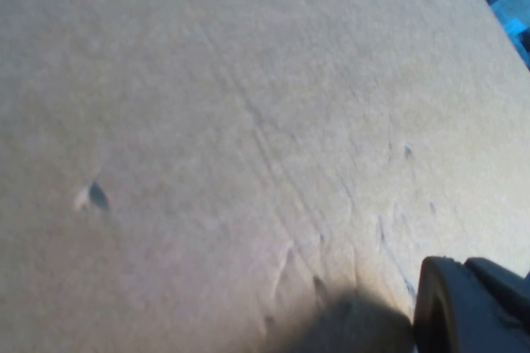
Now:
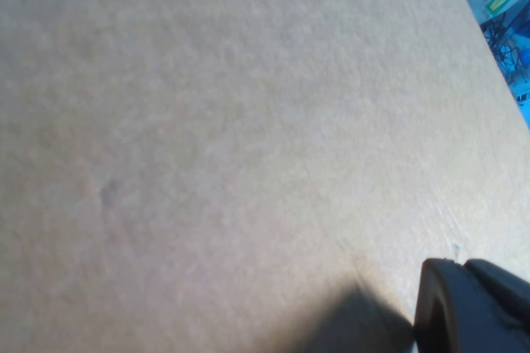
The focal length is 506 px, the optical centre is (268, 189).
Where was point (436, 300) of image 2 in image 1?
on the gripper
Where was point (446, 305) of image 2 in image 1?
on the gripper
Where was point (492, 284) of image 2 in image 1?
on the gripper
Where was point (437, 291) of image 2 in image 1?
on the gripper
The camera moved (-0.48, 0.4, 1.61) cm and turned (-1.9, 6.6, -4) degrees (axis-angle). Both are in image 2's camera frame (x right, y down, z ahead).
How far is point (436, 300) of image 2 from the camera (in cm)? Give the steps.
In image 1: it moves with the camera, so can't triangulate
Depth by eye ≈ 10.3 cm
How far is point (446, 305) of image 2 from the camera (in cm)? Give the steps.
In image 1: it moves with the camera, so can't triangulate
Depth by eye ≈ 9.5 cm
